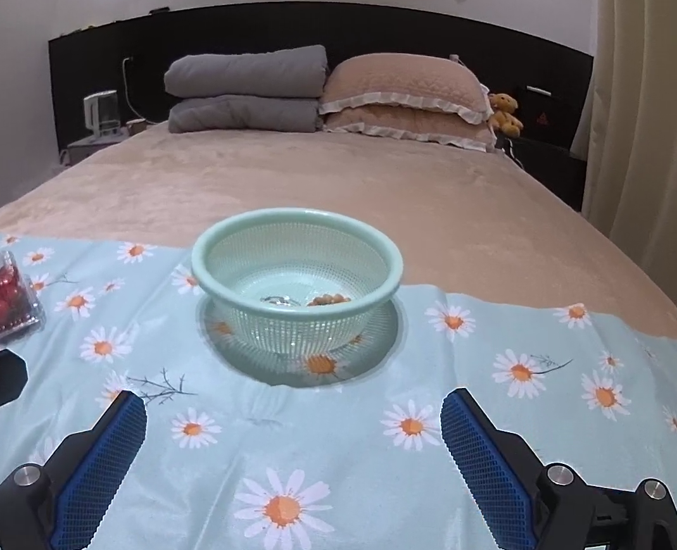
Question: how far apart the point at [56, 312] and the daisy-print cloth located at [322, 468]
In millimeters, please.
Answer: 350 millimeters.

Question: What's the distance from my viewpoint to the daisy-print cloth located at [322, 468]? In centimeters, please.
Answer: 25.9 centimeters.

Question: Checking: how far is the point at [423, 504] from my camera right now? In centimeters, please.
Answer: 23.7 centimeters.

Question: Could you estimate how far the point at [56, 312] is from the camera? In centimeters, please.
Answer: 36.8 centimeters.

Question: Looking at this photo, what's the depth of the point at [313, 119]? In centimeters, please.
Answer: 139.4 centimeters.

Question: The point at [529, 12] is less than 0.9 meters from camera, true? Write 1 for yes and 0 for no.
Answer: 0

